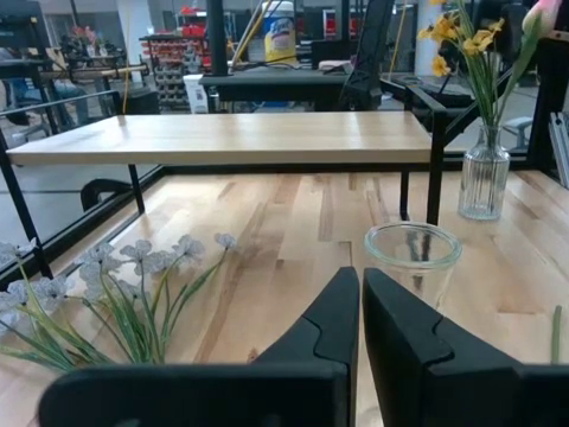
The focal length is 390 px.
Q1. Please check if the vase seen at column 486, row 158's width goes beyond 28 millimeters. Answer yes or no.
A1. Yes.

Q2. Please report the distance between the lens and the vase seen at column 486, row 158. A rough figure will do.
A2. Around 517 millimeters.

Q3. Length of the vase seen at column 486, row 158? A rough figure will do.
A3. Around 127 millimeters.

